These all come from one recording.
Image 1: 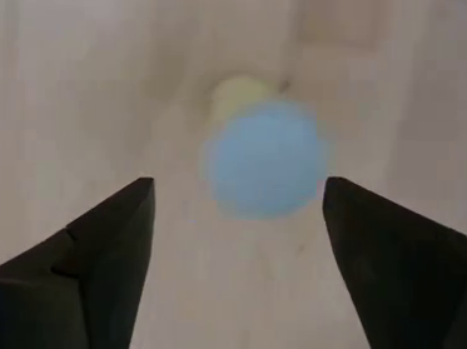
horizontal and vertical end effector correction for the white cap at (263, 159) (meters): 0.004 right; 0.019 up
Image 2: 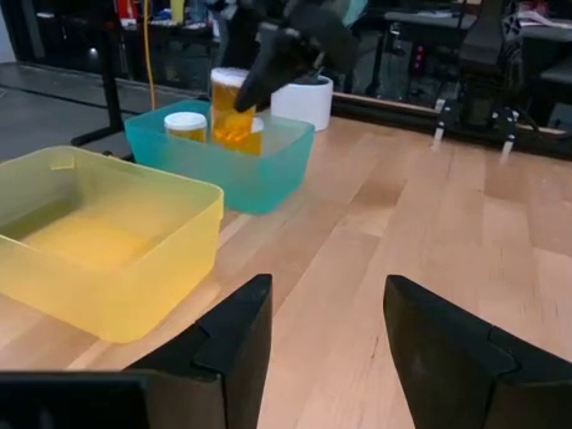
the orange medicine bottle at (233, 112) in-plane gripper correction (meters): 0.068 left; 0.027 up
